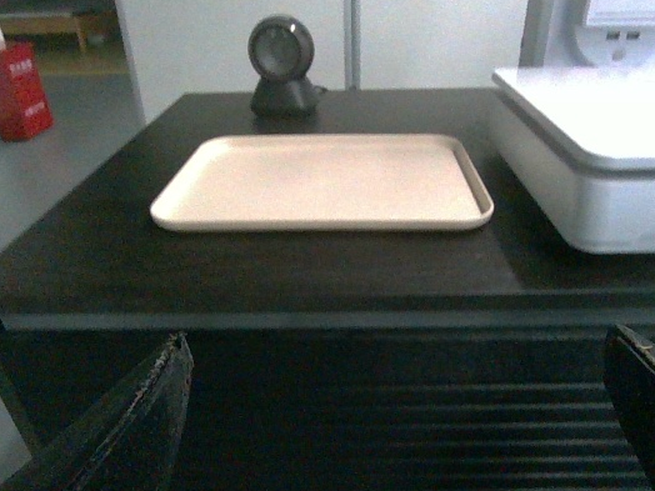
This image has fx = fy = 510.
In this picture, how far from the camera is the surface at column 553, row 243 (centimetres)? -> 39.1 centimetres or so.
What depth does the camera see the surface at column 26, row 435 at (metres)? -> Roughly 0.428 metres from the viewpoint.
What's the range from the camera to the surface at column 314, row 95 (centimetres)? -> Approximately 74.2 centimetres.
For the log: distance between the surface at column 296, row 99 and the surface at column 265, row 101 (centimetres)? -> Straight line: 4.4 centimetres.
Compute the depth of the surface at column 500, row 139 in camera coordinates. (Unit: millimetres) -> It's 518 millimetres away.
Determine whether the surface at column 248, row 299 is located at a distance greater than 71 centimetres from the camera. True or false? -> false
